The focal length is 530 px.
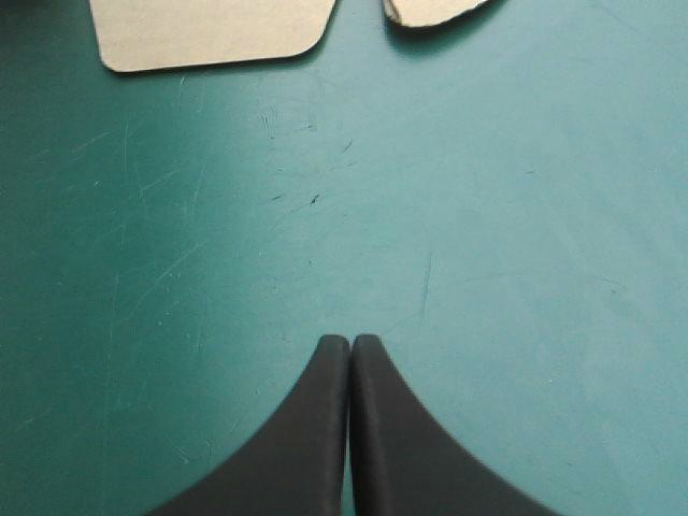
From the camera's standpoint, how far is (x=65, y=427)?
219 millimetres

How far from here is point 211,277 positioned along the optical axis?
23.9 centimetres

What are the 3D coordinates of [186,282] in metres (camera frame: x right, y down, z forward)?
(-0.070, 0.022, 0.239)

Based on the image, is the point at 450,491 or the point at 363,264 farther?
the point at 363,264

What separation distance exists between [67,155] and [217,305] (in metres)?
0.116

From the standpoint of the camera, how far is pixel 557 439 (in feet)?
0.668

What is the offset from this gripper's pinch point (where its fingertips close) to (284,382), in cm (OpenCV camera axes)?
(-2.5, 2.9, 9.7)

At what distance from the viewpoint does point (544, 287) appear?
0.742 feet

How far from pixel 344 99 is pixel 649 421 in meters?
0.194

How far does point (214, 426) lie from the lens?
215 mm

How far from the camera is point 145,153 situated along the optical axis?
0.267m

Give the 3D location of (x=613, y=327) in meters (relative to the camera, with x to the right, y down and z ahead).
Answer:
(0.110, 0.038, 0.218)

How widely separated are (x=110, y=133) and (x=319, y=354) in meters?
0.216

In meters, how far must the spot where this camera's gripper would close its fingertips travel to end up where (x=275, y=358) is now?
0.107

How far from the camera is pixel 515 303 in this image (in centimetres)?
22.4

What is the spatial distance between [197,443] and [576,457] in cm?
14.6

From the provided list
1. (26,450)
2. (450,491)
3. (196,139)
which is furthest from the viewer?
(196,139)

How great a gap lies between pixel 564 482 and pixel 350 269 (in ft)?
0.379

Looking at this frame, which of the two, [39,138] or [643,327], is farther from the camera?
[39,138]

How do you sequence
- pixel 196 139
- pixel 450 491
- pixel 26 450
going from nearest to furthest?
pixel 450 491
pixel 26 450
pixel 196 139

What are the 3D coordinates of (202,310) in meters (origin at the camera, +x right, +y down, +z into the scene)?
(-0.062, 0.034, 0.233)

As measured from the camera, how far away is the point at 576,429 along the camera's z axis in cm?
20.4

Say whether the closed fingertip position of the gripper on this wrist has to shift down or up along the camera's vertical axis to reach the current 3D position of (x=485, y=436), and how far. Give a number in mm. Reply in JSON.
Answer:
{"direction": "down", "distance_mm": 46}

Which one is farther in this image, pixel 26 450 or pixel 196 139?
pixel 196 139

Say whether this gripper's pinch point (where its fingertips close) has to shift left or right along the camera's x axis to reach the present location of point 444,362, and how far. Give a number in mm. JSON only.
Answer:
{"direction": "right", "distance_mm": 40}

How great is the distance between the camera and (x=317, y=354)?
10.6 cm
